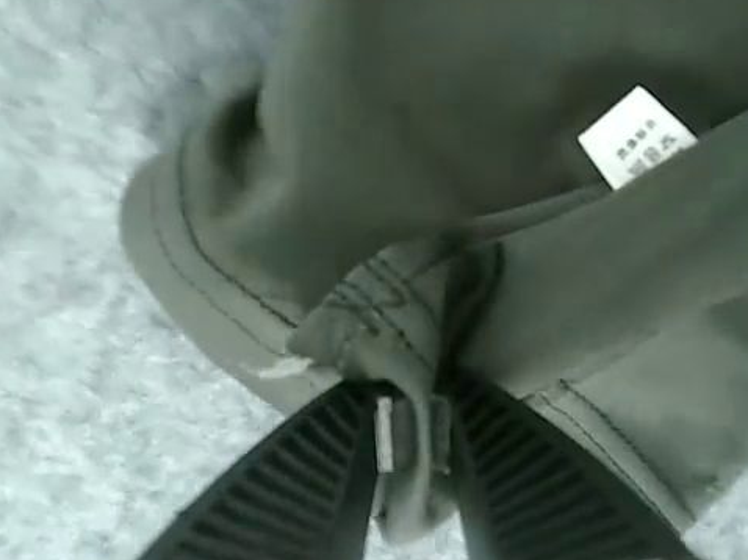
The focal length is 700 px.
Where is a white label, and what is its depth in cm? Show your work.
Pixel: (637, 138)
Edges: (600, 171), (669, 110)
Size in pixels = √((669 - 600)² + (171 - 110)²) = 92 px
Physical size ≈ 1.8 cm
Distance from the camera = focal length × physical size / size in pixels = 700 × 1.8 / 92 = 13.7 cm
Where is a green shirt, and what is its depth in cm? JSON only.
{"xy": [586, 64], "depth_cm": 14.3}
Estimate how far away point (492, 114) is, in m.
0.146
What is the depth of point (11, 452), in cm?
18.5
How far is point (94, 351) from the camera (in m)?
0.173
